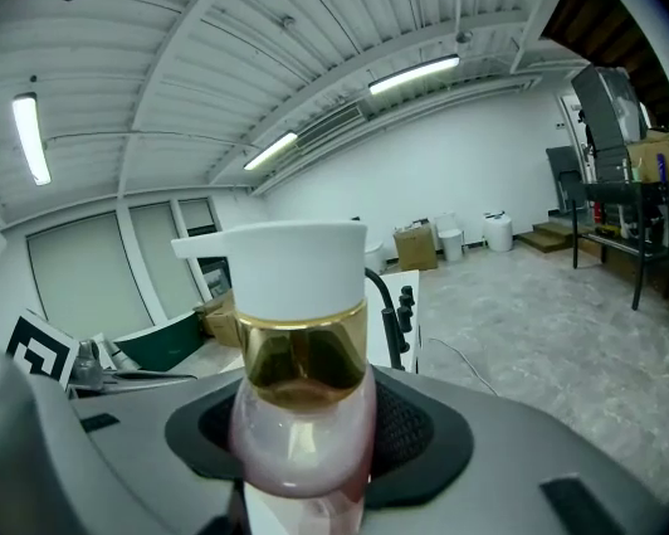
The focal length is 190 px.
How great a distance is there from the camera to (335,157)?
3.591m

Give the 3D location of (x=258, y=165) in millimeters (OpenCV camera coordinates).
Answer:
(-1584, -2200, 3632)

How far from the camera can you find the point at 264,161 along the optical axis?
359.9cm

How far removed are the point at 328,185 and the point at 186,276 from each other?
3297mm

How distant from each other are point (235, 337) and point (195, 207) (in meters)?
2.941

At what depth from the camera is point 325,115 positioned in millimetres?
2656

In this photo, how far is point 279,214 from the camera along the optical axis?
4580 mm

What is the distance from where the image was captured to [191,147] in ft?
6.935

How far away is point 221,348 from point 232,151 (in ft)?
9.955

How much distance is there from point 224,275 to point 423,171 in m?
4.342

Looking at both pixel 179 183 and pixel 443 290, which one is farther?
pixel 179 183

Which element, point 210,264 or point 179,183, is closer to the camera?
point 179,183

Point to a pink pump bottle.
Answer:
(299, 431)

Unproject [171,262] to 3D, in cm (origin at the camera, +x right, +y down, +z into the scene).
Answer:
(-283.4, -12.9, 266.9)

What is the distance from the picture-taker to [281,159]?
3683 mm

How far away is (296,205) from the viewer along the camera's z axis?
14.148 feet

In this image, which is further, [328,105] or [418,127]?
[418,127]

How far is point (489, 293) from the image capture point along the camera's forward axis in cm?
154.5
